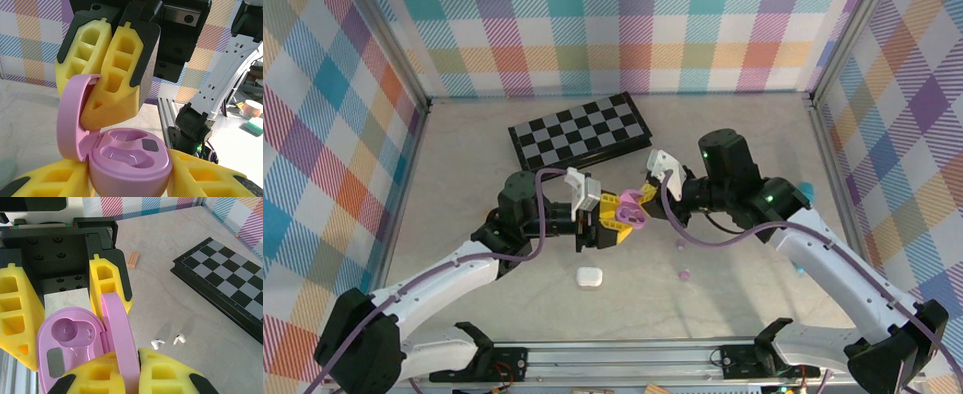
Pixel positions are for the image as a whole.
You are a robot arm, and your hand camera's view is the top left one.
### Depth to the point at <250, 118>, please. (Unit: meters)
0.710m.

### Find the real distance, not the image one, between the point at <201, 30> and the lilac charging case seen at <131, 160>. (Unit: meters)
0.101m.

### Looking at this photo, what's the depth of the point at <11, 40>, in meters?
0.662m.

### distance camera the lilac charging case seen at <131, 160>
(Unit: meters)
0.072m.

### Depth of the point at <170, 76> from the viewer, in meters?
0.146m.

